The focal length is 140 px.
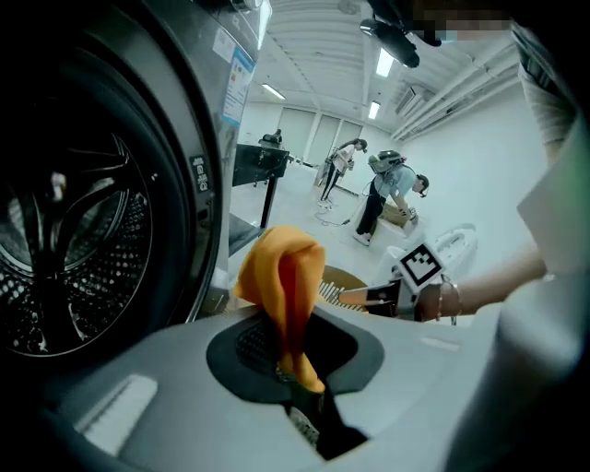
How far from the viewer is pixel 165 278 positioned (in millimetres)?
181

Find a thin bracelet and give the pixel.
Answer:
(441, 299)

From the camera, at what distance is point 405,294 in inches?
6.79

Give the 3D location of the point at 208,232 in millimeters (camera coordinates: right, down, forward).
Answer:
(-152, -3, 234)

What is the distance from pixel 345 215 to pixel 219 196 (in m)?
2.774

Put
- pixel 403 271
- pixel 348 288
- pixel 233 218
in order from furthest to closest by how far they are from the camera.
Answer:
pixel 233 218 > pixel 348 288 > pixel 403 271

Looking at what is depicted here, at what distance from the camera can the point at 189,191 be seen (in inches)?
6.22

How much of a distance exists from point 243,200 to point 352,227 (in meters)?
1.858

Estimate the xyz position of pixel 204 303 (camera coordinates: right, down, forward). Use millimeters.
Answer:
(-216, 171, 290)

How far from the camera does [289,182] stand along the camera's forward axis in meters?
2.885

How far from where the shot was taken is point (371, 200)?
1806 mm

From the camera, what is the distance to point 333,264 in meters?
1.403

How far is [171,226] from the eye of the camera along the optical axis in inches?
6.13

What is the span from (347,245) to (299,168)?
6.197 ft

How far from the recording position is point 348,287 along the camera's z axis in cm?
44.1

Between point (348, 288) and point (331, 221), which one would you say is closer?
point (348, 288)

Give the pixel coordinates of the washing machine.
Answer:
[74, 249]

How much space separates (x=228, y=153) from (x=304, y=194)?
2.882 meters

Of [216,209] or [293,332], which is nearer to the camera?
[293,332]
